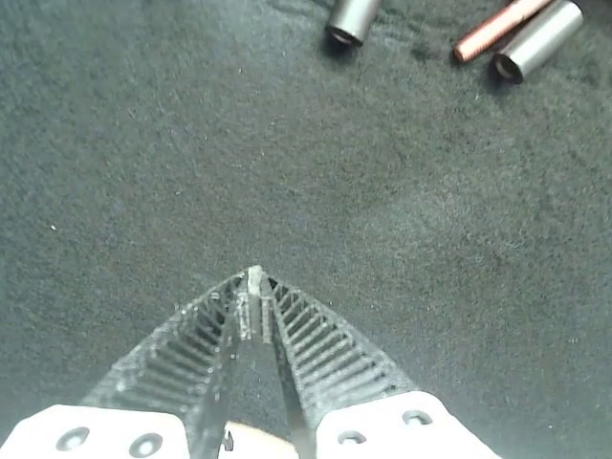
The depth of the point at (452, 270) is 21.0 cm.
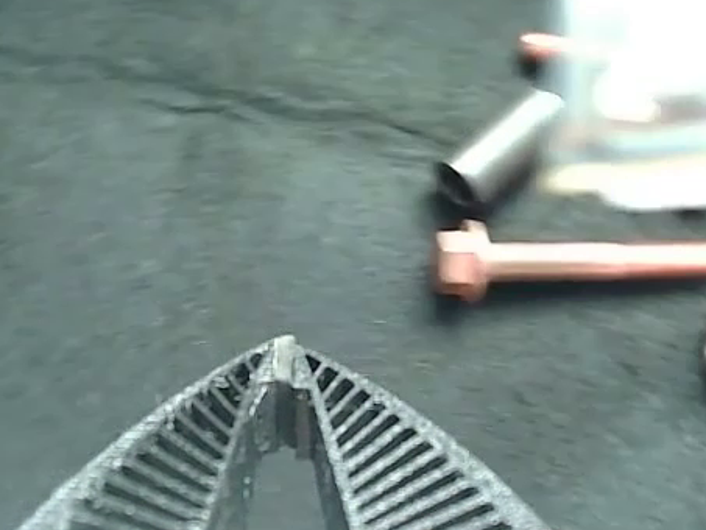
The depth of the point at (276, 77) is 20.1 cm.
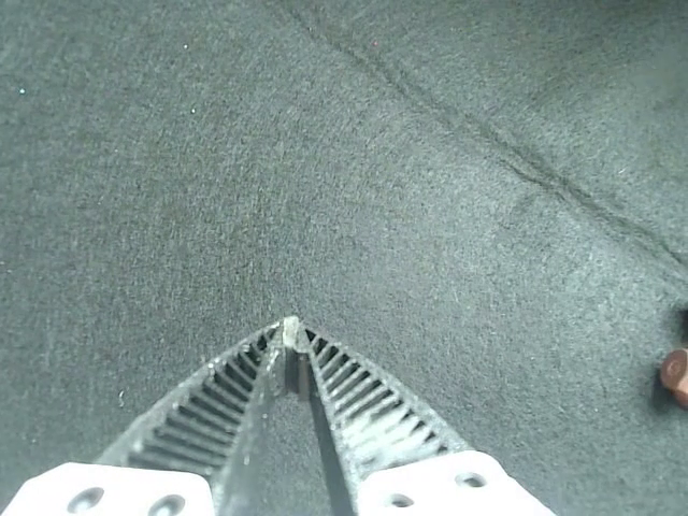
The depth of the point at (347, 77) is 21.9 cm.
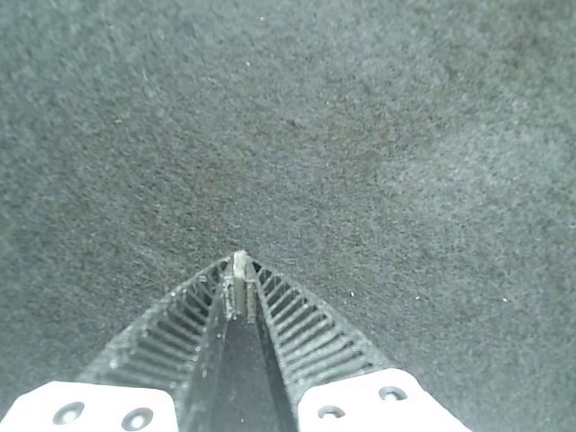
The depth of the point at (447, 247) is 13.1 cm.
